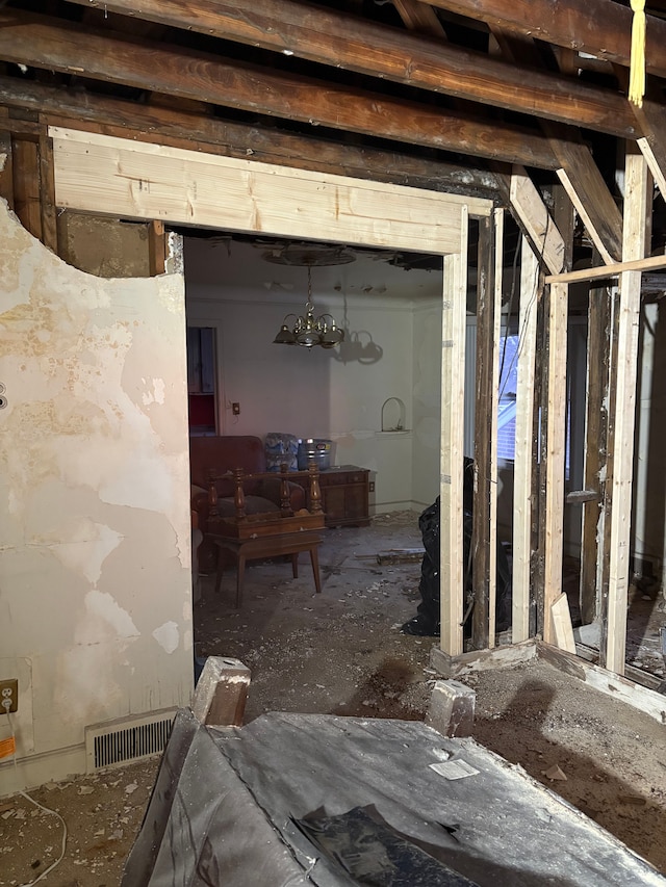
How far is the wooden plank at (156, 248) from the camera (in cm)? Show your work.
Endpoints: (157, 220), (158, 275)
True size ≈ 22.9 cm
Apparent size = √((158 − 157)² + (275 − 220)²) = 55 px
Focal length ≈ 650 px
Distance from the camera = focal length × true size ÷ apparent size = 650 × 22.9 ÷ 55 = 270.6 cm
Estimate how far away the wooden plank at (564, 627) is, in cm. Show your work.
Endpoints: (561, 593), (570, 653)
True size ≈ 34.3 cm
Apparent size = √((570 − 561)² + (653 − 593)²) = 61 px
Distance from the camera = focal length × true size ÷ apparent size = 650 × 34.3 ÷ 61 = 365.5 cm
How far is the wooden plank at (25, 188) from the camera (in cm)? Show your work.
Endpoints: (27, 138), (31, 234)
True size ≈ 35.8 cm
Apparent size = √((31 − 27)² + (234 − 138)²) = 96 px
Distance from the camera = focal length × true size ÷ apparent size = 650 × 35.8 ÷ 96 = 242.4 cm
